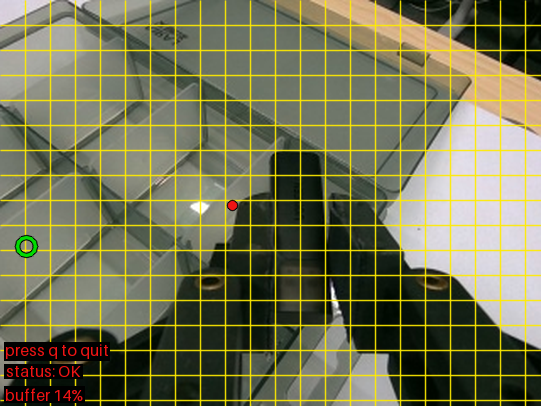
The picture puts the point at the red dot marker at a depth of 14.1 centimetres.
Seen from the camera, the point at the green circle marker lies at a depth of 13.2 centimetres.
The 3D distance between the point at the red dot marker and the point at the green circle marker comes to 7.6 centimetres.
